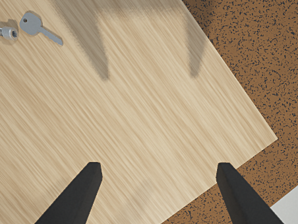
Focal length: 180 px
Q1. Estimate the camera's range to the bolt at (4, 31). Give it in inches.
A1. Maybe 7 inches.

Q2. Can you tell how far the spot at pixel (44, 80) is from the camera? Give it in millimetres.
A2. It's 201 millimetres away.

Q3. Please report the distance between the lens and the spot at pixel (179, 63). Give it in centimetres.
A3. It's roughly 20 centimetres from the lens.

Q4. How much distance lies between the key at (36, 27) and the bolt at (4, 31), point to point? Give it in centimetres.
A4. approx 3 centimetres

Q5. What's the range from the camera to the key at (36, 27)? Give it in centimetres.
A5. Looks like 19 centimetres.

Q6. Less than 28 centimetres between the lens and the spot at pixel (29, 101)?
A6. yep

